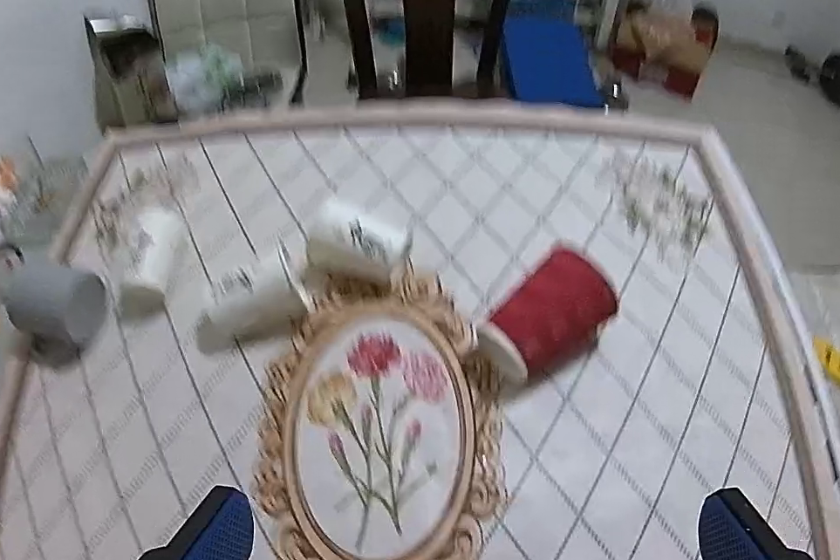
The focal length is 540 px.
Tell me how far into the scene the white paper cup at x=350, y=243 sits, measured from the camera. 49.3 cm.
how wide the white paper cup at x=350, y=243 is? Roughly 6.5 cm.
